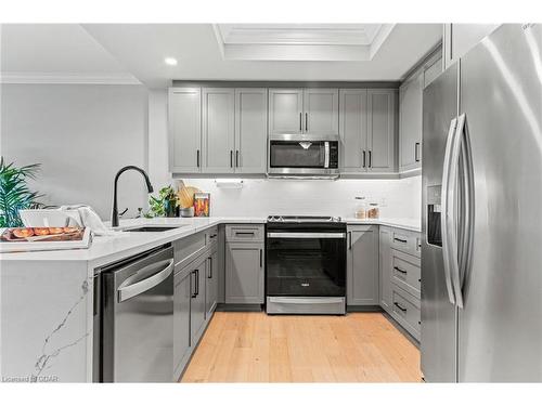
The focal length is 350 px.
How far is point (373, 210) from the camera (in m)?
3.98
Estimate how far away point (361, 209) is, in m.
4.04
